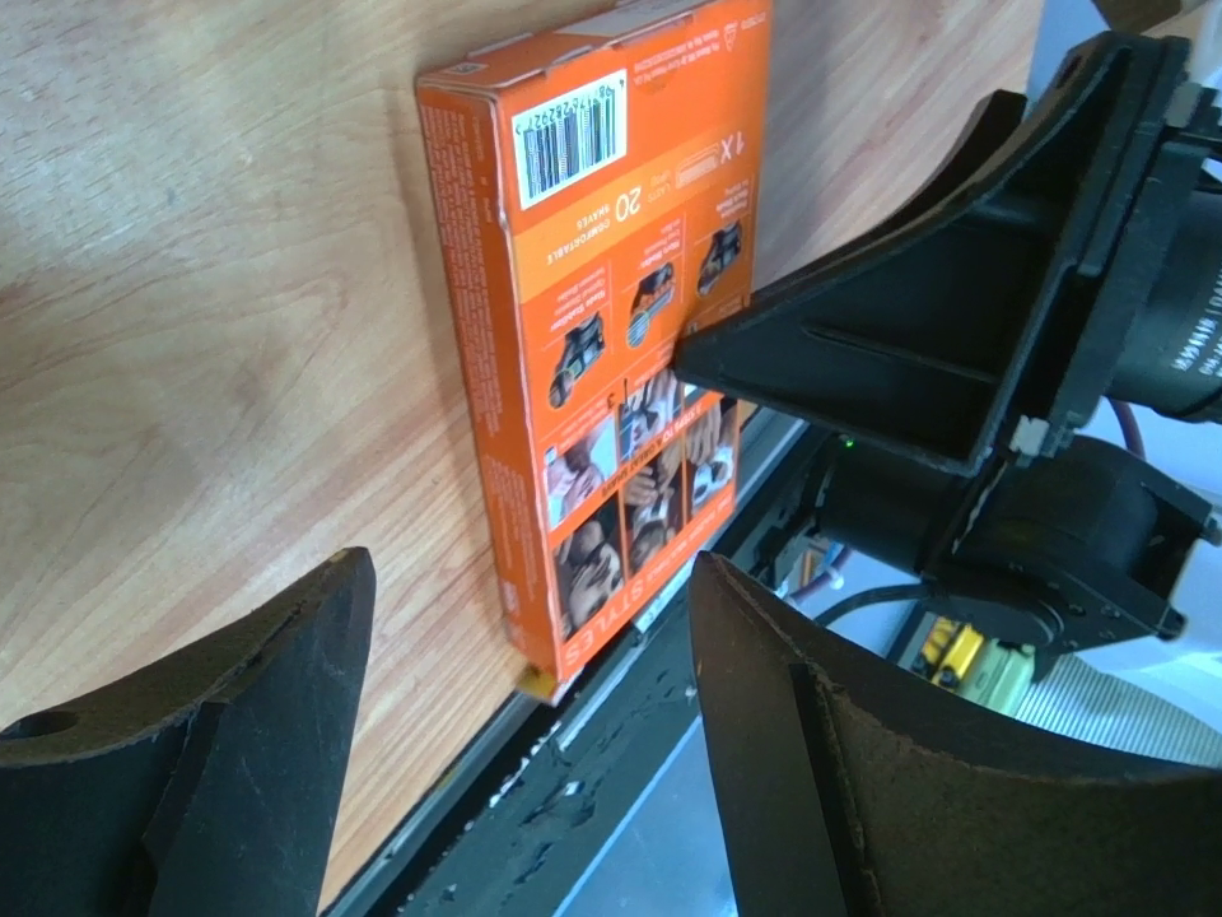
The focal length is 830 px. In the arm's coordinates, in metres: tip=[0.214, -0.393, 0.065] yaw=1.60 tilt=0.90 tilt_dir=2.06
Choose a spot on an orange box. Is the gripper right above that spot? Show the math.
Orange box: pixel (588, 119)
Going straight down, the gripper lands at: (334, 461)
Error right in the image ~ 0.054 m
Error up in the image ~ 0.068 m
Image right, in the arm's axes = (cos(yaw), sin(yaw)) = (cos(1.60), sin(1.60)) = (-0.029, 1.000)
Image up, in the arm's axes = (-sin(yaw), cos(yaw)) = (-1.000, -0.029)
Move = error right * image right + error up * image up = 0.054 * (-0.029, 1.000) + 0.068 * (-1.000, -0.029) = (-0.070, 0.052) m
New position = tip + move = (0.214, -0.393) + (-0.070, 0.052) = (0.144, -0.341) m
Length of the move = sqrt((-0.070)**2 + 0.052**2) = 0.087 m
Lined up (within 0.02 m)? 0.087 >= 0.02, so no
